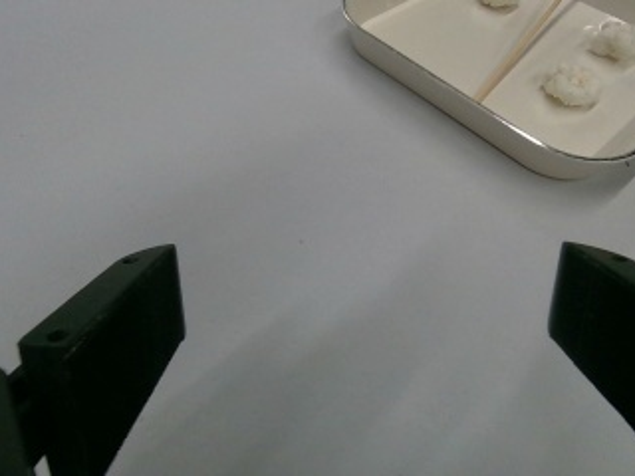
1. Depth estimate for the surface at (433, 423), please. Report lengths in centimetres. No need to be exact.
12 cm
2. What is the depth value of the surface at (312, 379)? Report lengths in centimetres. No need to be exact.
13 cm
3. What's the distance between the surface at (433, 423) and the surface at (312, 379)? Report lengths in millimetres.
37 mm
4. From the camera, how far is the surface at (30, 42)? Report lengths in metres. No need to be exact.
0.21 m
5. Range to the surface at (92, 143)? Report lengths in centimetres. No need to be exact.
18 cm
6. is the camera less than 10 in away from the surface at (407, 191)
Yes
